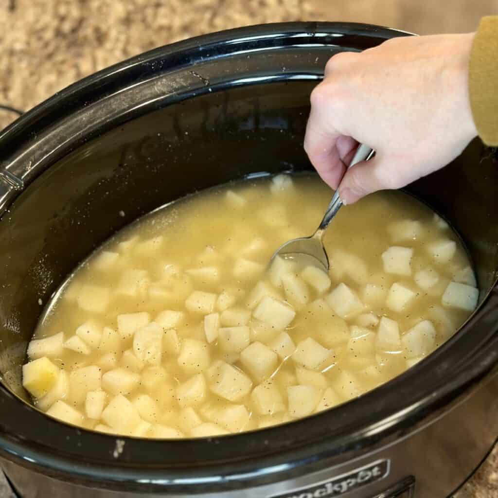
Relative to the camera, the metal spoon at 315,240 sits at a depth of fifty-eight centimetres.
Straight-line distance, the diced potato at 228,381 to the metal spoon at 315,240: ten centimetres.
